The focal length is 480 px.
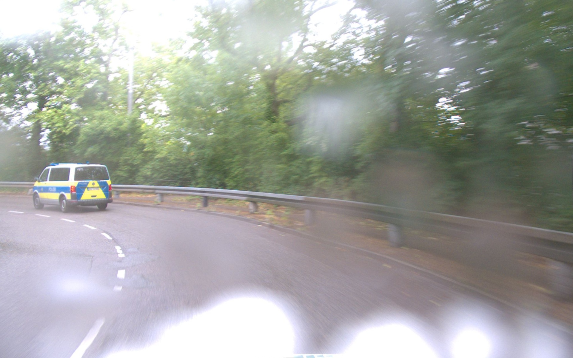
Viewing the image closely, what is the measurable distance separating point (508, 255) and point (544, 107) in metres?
2.51

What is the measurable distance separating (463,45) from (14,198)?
2882 cm

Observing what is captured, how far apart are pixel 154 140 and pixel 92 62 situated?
8600 millimetres

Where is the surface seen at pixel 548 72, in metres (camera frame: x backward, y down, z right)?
(-8.28, -1.70, 4.42)

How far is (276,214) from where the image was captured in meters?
15.7

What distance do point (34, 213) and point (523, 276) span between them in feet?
65.1

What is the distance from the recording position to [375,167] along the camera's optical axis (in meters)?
15.0

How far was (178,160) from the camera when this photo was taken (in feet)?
97.0

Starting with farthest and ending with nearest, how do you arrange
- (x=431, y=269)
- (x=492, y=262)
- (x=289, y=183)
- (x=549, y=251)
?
(x=289, y=183) → (x=492, y=262) → (x=431, y=269) → (x=549, y=251)

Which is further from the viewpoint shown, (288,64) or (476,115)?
(288,64)

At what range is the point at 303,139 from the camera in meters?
17.2

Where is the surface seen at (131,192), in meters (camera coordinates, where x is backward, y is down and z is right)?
(-29.18, 0.96, -9.68)

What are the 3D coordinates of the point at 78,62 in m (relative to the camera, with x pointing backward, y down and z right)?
(-32.68, -7.34, -14.44)

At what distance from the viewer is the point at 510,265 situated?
719 cm

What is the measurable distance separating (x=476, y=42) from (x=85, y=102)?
99.9 feet

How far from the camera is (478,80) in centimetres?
950

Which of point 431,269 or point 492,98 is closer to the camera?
point 431,269

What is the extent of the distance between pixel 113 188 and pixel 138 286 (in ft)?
48.6

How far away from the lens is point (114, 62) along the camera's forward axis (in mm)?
35188

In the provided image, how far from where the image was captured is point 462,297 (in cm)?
583

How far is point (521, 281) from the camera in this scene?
19.7ft

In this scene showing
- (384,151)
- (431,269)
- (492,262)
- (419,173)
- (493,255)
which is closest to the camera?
(431,269)

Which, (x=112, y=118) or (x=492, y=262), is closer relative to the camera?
(x=492, y=262)
